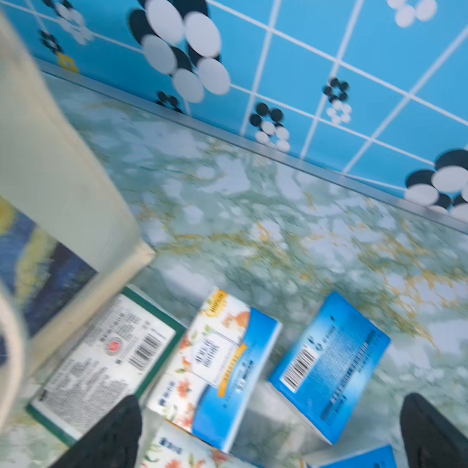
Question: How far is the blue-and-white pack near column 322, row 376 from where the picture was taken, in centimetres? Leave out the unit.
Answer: 32.7

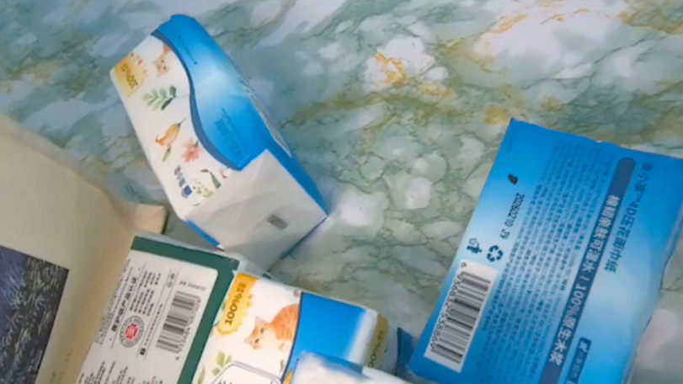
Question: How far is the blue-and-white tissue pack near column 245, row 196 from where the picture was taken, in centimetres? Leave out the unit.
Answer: 32.2

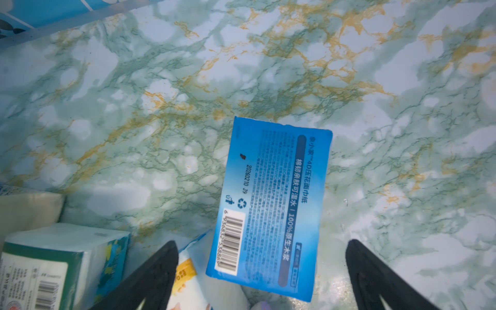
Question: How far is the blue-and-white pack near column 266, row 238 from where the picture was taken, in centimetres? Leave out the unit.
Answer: 13.9

